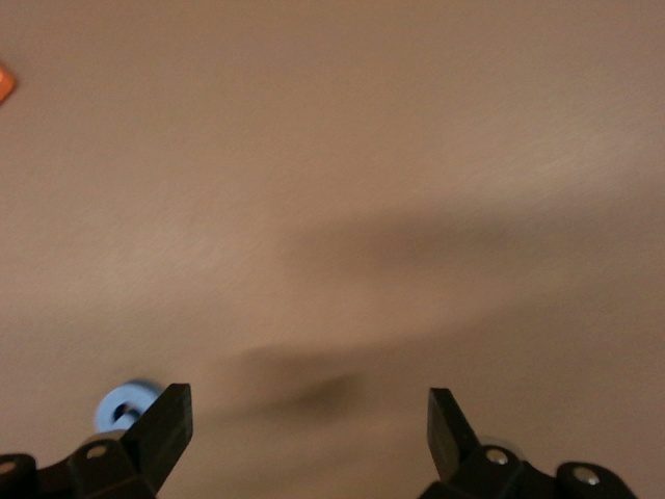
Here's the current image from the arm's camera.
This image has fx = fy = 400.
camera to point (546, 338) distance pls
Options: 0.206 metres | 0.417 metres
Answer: 0.206 metres
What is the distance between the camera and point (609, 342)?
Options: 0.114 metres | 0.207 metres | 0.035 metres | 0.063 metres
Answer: 0.207 metres
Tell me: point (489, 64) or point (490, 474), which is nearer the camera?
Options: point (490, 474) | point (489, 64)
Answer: point (490, 474)
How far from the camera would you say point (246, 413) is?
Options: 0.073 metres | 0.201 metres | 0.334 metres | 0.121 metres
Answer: 0.201 metres
